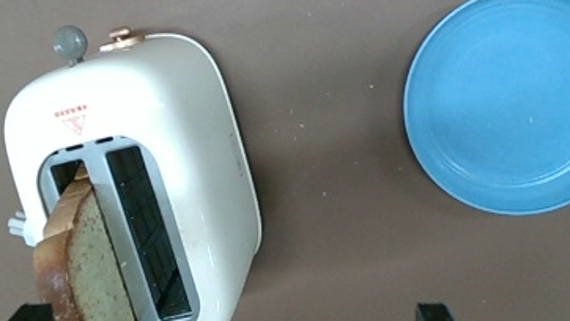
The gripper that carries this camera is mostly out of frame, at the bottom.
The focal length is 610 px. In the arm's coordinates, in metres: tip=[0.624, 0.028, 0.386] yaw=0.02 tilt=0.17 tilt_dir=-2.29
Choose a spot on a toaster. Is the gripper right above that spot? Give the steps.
Toaster: at (139, 114)
Going straight down, the gripper lands at: (313, 62)
Offset right in the image ~ -0.107 m
Offset up in the image ~ -0.007 m
Image right, in the arm's axes = (cos(yaw), sin(yaw)) = (cos(0.02), sin(0.02)) = (1.000, 0.020)
Image up, in the arm's axes = (-sin(yaw), cos(yaw)) = (-0.020, 1.000)
Move = offset right * image right + offset up * image up = -0.107 * (1.000, 0.020) + (-0.007) * (-0.020, 1.000) = (-0.107, -0.009) m
New position = tip + move = (0.624, 0.028) + (-0.107, -0.009) = (0.517, 0.019) m
Length of the move = sqrt((-0.107)**2 + (-0.009)**2) = 0.107 m
Lined up (within 0.02 m)? 0.107 >= 0.02, so no
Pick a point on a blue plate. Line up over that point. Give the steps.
Blue plate: at (525, 93)
Going straight down, the gripper lands at: (313, 62)
Offset right in the image ~ 0.185 m
Offset up in the image ~ -0.026 m
Image right, in the arm's axes = (cos(yaw), sin(yaw)) = (cos(0.02), sin(0.02)) = (1.000, 0.020)
Image up, in the arm's axes = (-sin(yaw), cos(yaw)) = (-0.020, 1.000)
Move = offset right * image right + offset up * image up = 0.185 * (1.000, 0.020) + (-0.026) * (-0.020, 1.000) = (0.186, -0.022) m
New position = tip + move = (0.624, 0.028) + (0.186, -0.022) = (0.810, 0.006) m
Length of the move = sqrt(0.186**2 + (-0.022)**2) = 0.187 m
Lined up already (within 0.02 m)? 0.187 >= 0.02, so no
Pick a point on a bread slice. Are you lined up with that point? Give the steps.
Bread slice: at (79, 279)
Going straight down, the gripper lands at: (313, 62)
Offset right in the image ~ -0.130 m
Offset up in the image ~ -0.094 m
Image right, in the arm's axes = (cos(yaw), sin(yaw)) = (cos(0.02), sin(0.02)) = (1.000, 0.020)
Image up, in the arm's axes = (-sin(yaw), cos(yaw)) = (-0.020, 1.000)
Move = offset right * image right + offset up * image up = -0.130 * (1.000, 0.020) + (-0.094) * (-0.020, 1.000) = (-0.128, -0.097) m
New position = tip + move = (0.624, 0.028) + (-0.128, -0.097) = (0.496, -0.069) m
Length of the move = sqrt((-0.128)**2 + (-0.097)**2) = 0.161 m
Lined up (within 0.02 m)? 0.161 >= 0.02, so no
